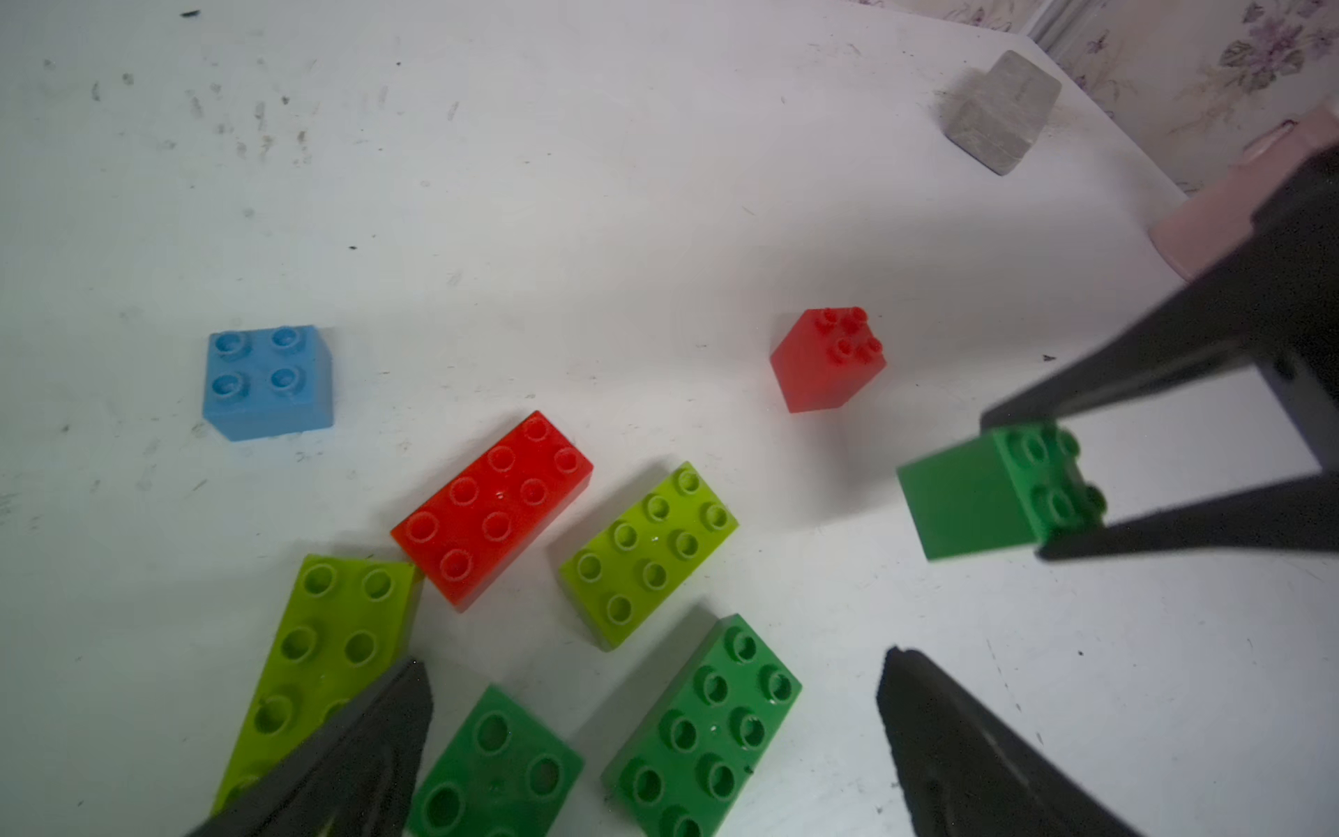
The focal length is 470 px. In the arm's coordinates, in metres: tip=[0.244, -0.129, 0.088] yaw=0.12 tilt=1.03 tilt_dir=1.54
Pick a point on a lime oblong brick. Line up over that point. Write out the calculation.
Lime oblong brick: at (639, 559)
Where the gripper would land: (606, 693)
Error right in the picture ≈ 0.006 m
Error up in the picture ≈ 0.039 m
Picture right, in the arm's axes = (cos(yaw), sin(yaw)) = (cos(0.12), sin(0.12)) = (0.993, 0.120)
Picture up, in the arm's axes = (-sin(yaw), cos(yaw)) = (-0.120, 0.993)
Move = error right · picture right + error up · picture up = 0.006 · (0.993, 0.120) + 0.039 · (-0.120, 0.993) = (0.001, 0.039) m
Goal = tip + move = (0.244, -0.129) + (0.001, 0.039) = (0.245, -0.090) m
Length of the move = √(0.001² + 0.039²) = 0.039 m
Lined up to begin with (within 0.02 m)? 0.039 ≥ 0.02, so no
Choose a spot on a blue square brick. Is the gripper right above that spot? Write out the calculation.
Blue square brick: at (267, 373)
Where the gripper would land: (606, 693)
Error right in the picture ≈ -0.126 m
Error up in the picture ≈ 0.087 m
Picture right, in the arm's axes = (cos(yaw), sin(yaw)) = (cos(0.12), sin(0.12)) = (0.993, 0.120)
Picture up, in the arm's axes = (-sin(yaw), cos(yaw)) = (-0.120, 0.993)
Move = error right · picture right + error up · picture up = -0.126 · (0.993, 0.120) + 0.087 · (-0.120, 0.993) = (-0.136, 0.071) m
Goal = tip + move = (0.244, -0.129) + (-0.136, 0.071) = (0.108, -0.058) m
Length of the move = √((-0.136)² + 0.071²) = 0.153 m
Lined up (within 0.02 m)? 0.153 ≥ 0.02, so no
